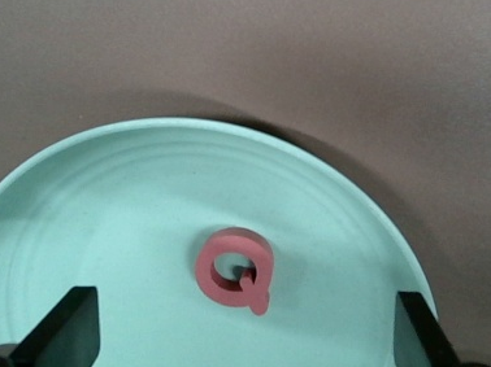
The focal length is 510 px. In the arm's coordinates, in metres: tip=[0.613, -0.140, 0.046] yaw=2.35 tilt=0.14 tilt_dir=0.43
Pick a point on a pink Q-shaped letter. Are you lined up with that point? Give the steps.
Pink Q-shaped letter: pixel (251, 292)
Going straight down, the gripper lands at: (259, 256)
Gap right in the picture ≈ -0.004 m
Gap up in the picture ≈ -0.017 m
Picture right, in the arm's axes = (cos(yaw), sin(yaw)) = (cos(2.35), sin(2.35)) = (-0.703, 0.711)
Picture up, in the arm's axes = (-sin(yaw), cos(yaw)) = (-0.711, -0.703)
Move = gap right · picture right + gap up · picture up = -0.004 · (-0.703, 0.711) + (-0.017) · (-0.711, -0.703) = (0.015, 0.009) m
Goal = tip + move = (0.613, -0.140) + (0.015, 0.009) = (0.628, -0.131) m
Distance to move = √(0.015² + 0.009²) = 0.017 m
Lined up (within 0.02 m)? 0.017 < 0.02, so yes
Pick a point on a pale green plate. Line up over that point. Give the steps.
Pale green plate: pixel (114, 208)
Going straight down, the gripper lands at: (259, 256)
Gap right in the picture ≈ -0.060 m
Gap up in the picture ≈ 0.017 m
Picture right, in the arm's axes = (cos(yaw), sin(yaw)) = (cos(2.35), sin(2.35)) = (-0.703, 0.711)
Picture up, in the arm's axes = (-sin(yaw), cos(yaw)) = (-0.711, -0.703)
Move = gap right · picture right + gap up · picture up = -0.060 · (-0.703, 0.711) + 0.017 · (-0.711, -0.703) = (0.030, -0.055) m
Goal = tip + move = (0.613, -0.140) + (0.030, -0.055) = (0.643, -0.195) m
Distance to move = √(0.030² + (-0.055)²) = 0.063 m
Lined up before moving (within 0.02 m)? 0.063 ≥ 0.02, so no
